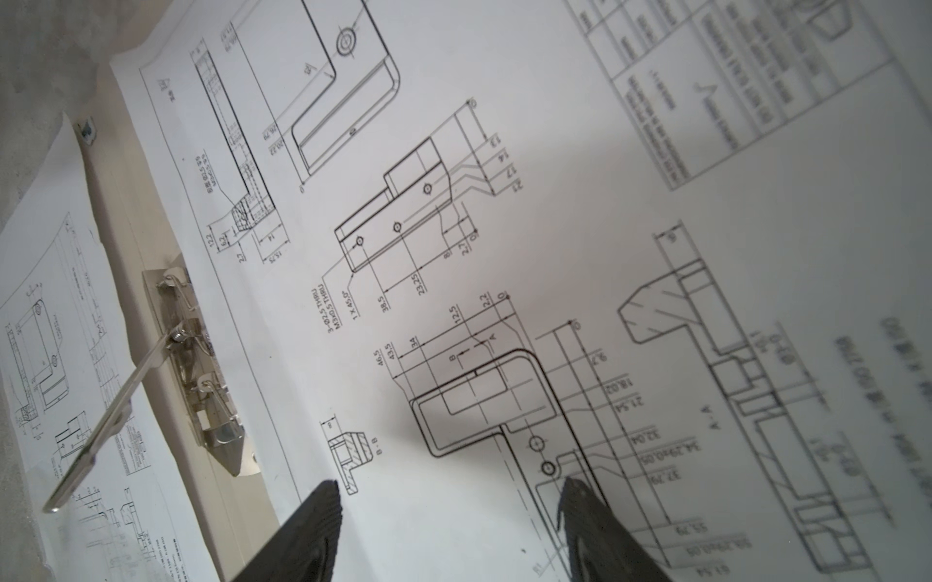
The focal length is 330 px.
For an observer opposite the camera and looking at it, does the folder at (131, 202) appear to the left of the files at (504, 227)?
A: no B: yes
A

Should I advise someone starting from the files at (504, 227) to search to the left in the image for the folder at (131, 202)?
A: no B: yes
B

